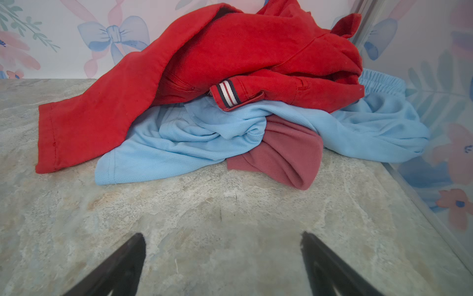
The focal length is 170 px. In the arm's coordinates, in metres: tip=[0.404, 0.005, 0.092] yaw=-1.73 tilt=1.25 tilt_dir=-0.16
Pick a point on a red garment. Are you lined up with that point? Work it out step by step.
Red garment: at (286, 156)
Where the gripper would land if lowered straight down: (222, 272)
Error right in the picture: about 0.075 m
Error up in the picture: about 0.100 m
Picture right, in the arm's axes = (cos(yaw), sin(yaw)) = (cos(-1.73), sin(-1.73)) = (-0.159, -0.987)
Picture up, in the arm's axes = (-sin(yaw), cos(yaw)) = (0.987, -0.159)
Move = error right * picture right + error up * picture up = 0.075 * (-0.159, -0.987) + 0.100 * (0.987, -0.159) = (0.087, -0.090) m
New position = tip + move = (0.404, 0.005) + (0.087, -0.090) = (0.491, -0.085) m
Length of the move = sqrt(0.087^2 + (-0.090)^2) = 0.125 m
Lined up (within 0.02 m)? 0.125 >= 0.02, so no
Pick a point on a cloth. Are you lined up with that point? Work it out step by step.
Cloth: at (377, 131)
Where the gripper would land if lowered straight down: (222, 272)
Error right in the picture: about 0.221 m
Error up in the picture: about 0.151 m
Picture right, in the arm's axes = (cos(yaw), sin(yaw)) = (cos(-1.73), sin(-1.73)) = (-0.159, -0.987)
Picture up, in the arm's axes = (-sin(yaw), cos(yaw)) = (0.987, -0.159)
Move = error right * picture right + error up * picture up = 0.221 * (-0.159, -0.987) + 0.151 * (0.987, -0.159) = (0.114, -0.242) m
New position = tip + move = (0.404, 0.005) + (0.114, -0.242) = (0.518, -0.237) m
Length of the move = sqrt(0.114^2 + (-0.242)^2) = 0.268 m
Lined up (within 0.02 m)? 0.268 >= 0.02, so no
